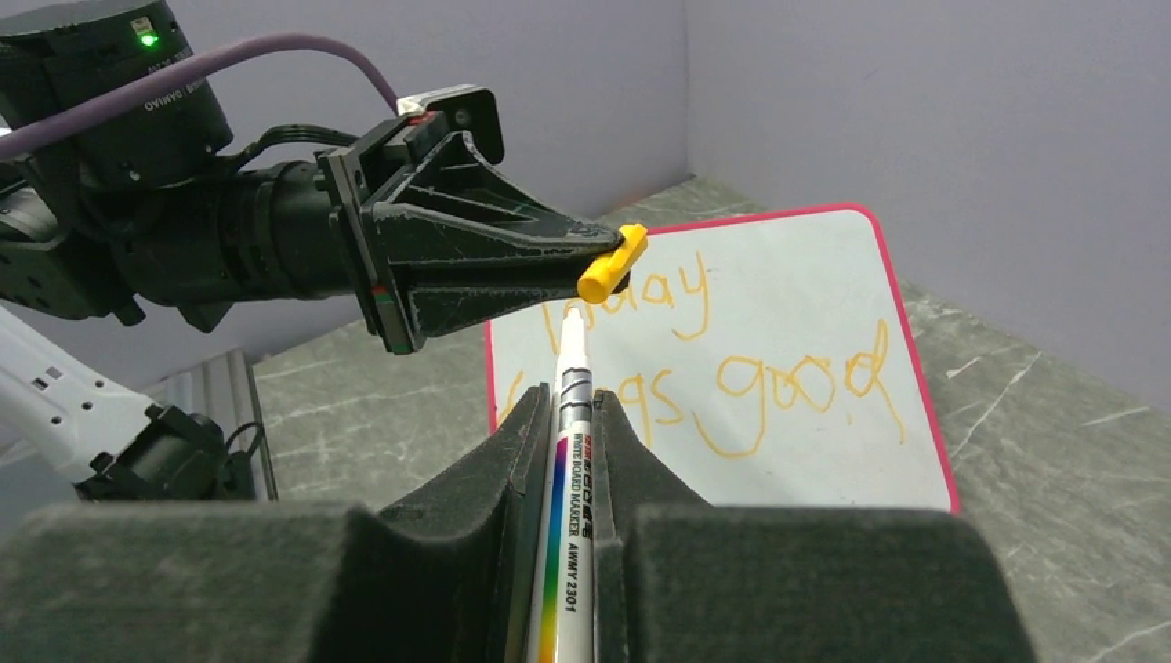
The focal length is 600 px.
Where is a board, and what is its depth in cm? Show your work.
Location: (754, 358)
Edges: (488, 359), (917, 359)
Size in pixels = 917 - 488 = 429 px
Actual size ~ 35.0 cm
Distance from the camera = focal length * actual size / size in pixels = 600 * 35.0 / 429 = 49.0 cm
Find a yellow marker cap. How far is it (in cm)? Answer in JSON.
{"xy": [612, 265], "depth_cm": 20.0}
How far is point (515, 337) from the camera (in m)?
0.512
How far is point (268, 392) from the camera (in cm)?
69.2
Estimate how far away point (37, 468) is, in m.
0.628
